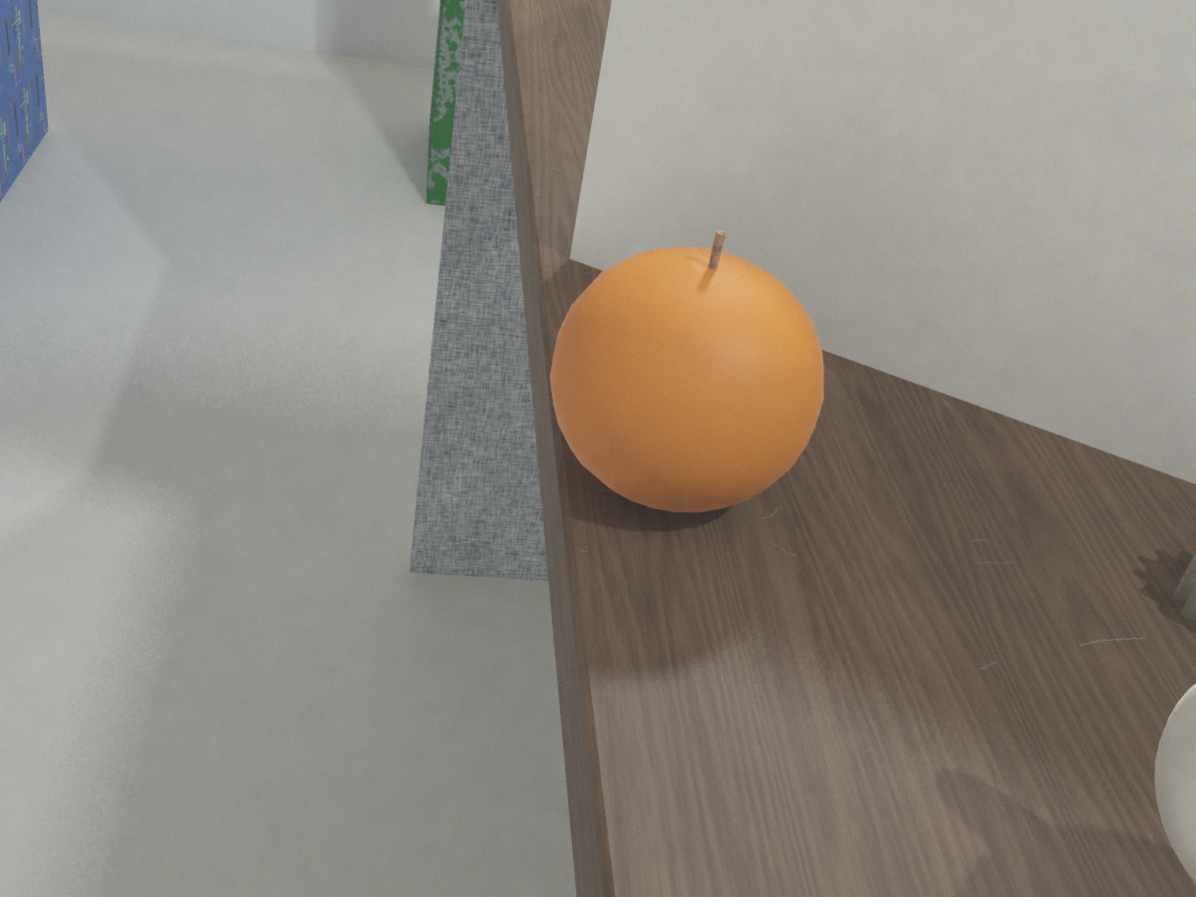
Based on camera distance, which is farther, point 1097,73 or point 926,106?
point 926,106

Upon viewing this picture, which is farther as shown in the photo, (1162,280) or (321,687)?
(321,687)

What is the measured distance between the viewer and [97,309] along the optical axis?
68.02 inches

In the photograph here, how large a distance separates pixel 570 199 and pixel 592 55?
18.4 centimetres

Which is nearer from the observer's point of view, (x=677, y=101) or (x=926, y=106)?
(x=926, y=106)

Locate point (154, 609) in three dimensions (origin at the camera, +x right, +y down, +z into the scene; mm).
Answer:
(-445, 162, 1294)

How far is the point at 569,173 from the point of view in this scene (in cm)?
54.2

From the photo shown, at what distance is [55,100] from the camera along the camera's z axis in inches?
88.71

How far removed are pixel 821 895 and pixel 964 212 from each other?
9.11 inches

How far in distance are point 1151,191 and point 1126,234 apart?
0.015m

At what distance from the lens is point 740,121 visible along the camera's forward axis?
1.396 ft

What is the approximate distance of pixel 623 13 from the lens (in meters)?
0.425

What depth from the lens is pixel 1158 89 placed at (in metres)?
0.368

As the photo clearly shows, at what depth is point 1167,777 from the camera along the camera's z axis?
256mm

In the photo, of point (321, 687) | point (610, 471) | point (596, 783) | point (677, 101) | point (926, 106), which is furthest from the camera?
point (321, 687)

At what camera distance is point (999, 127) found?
1.285 ft

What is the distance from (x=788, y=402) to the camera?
327 mm

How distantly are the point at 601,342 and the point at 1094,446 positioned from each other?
193mm

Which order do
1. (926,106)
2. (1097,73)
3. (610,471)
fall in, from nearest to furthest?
(610,471) → (1097,73) → (926,106)

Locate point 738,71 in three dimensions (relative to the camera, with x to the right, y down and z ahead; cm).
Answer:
(4.5, -12.2, 41.8)

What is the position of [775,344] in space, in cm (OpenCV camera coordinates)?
(4.5, -2.6, 32.5)

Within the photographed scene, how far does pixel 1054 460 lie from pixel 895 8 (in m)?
0.151

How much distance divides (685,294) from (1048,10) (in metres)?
0.146
